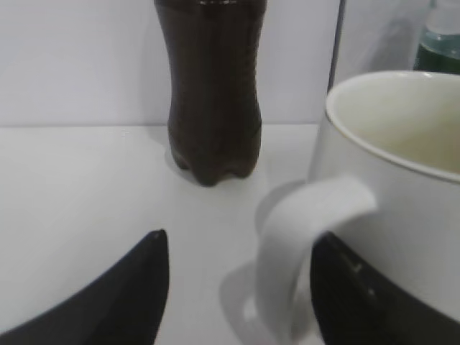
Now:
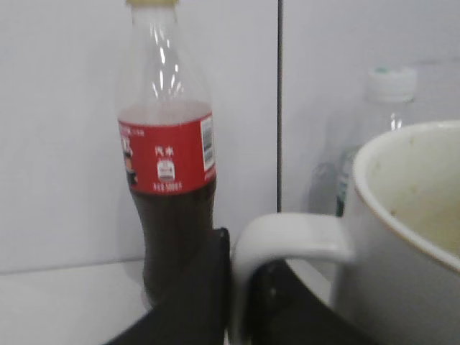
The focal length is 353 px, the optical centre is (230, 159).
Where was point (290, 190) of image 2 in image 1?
[349, 52]
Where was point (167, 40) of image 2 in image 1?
out of view
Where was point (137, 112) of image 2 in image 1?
out of view
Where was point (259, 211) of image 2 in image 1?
[308, 78]
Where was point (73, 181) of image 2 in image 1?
[88, 16]
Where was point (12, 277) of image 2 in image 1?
[25, 131]
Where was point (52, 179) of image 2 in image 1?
[63, 11]
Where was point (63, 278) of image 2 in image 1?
[80, 135]
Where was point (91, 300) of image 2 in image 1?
[110, 155]
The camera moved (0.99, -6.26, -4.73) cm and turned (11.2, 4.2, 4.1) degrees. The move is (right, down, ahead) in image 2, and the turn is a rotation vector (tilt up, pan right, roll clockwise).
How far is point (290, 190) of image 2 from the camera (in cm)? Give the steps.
Match in image 1: (349, 52)
Lens distortion: small
Corrected for the turn = (349, 52) rotated by (-11.2, -4.2, -4.1) degrees = (312, 119)
Shift in y = 119 - 190 = -71 px
Pixels from centre = 119 - 159 = -40 px
Depth = (focal length * move down - pixels from centre * move ahead) / shift = (353 * (-6.26) - (-40) * (-4.73)) / (-71) = (-2209.78 - 189.2) / (-71) = -2398.98 / (-71) = 33.8 cm
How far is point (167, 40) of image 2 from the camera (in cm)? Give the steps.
Match in image 1: out of view, so can't triangulate
Depth by eye: about 21.5 cm
